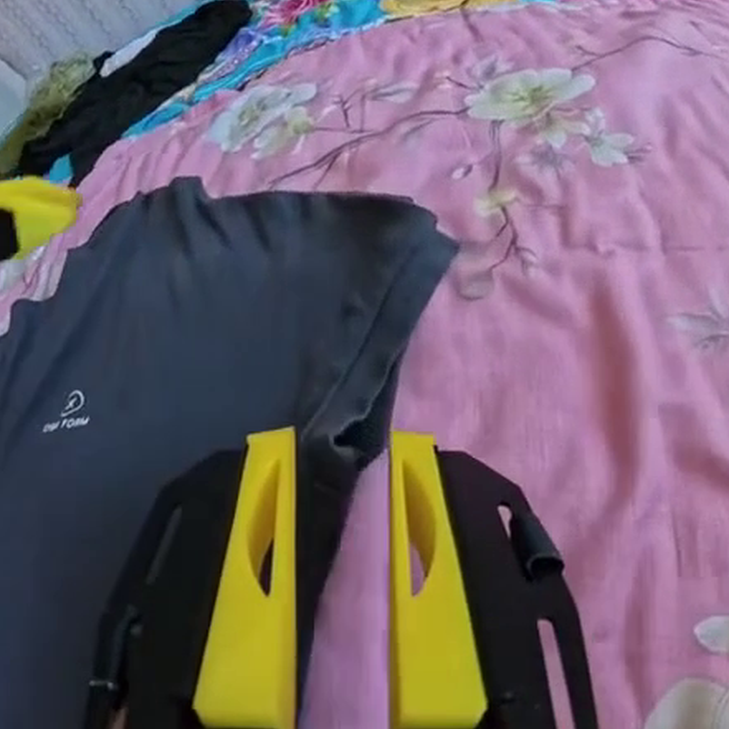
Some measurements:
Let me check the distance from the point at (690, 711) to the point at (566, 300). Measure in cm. 16.7 centimetres
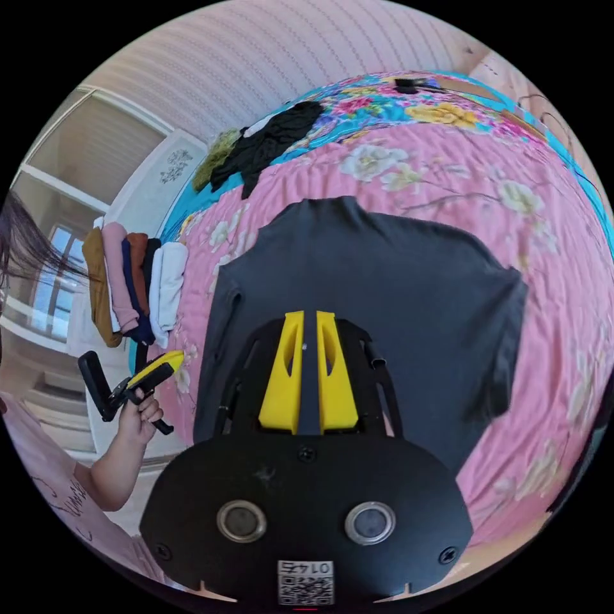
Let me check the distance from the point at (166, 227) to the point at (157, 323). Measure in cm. 85.9 centimetres
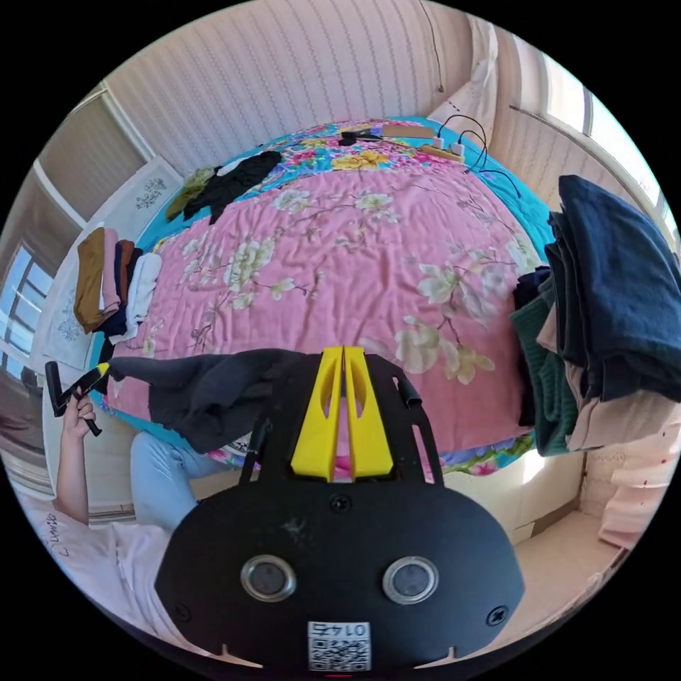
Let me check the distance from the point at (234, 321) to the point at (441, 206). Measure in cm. 57.5 centimetres
